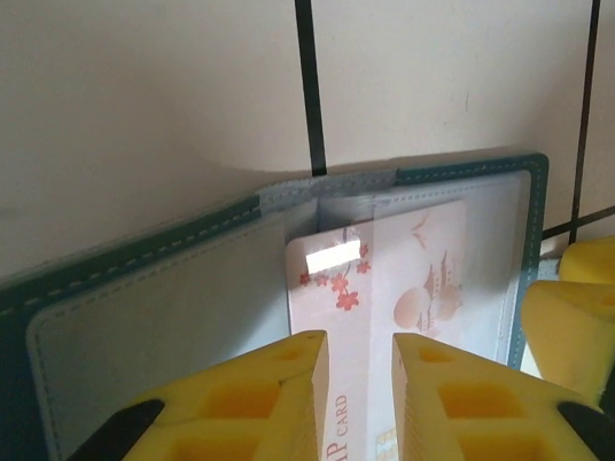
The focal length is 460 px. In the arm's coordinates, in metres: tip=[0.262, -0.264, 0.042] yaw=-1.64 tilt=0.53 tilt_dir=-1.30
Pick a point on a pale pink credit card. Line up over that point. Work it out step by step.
Pale pink credit card: at (390, 278)
Going straight down, the gripper lands at: (308, 295)
Gap right in the picture ≈ 0.025 m
Gap up in the picture ≈ -0.002 m
Picture right, in the arm's axes = (cos(yaw), sin(yaw)) = (cos(-1.64), sin(-1.64)) = (-0.069, -0.998)
Picture up, in the arm's axes = (-sin(yaw), cos(yaw)) = (0.998, -0.069)
Move = gap right × picture right + gap up × picture up = 0.025 × (-0.069, -0.998) + (-0.002) × (0.998, -0.069) = (-0.004, -0.025) m
Target = tip + move = (0.262, -0.264) + (-0.004, -0.025) = (0.258, -0.289) m
Distance to move = √((-0.004)² + (-0.025)²) = 0.025 m
Already lined up (within 0.02 m)? 0.025 ≥ 0.02, so no
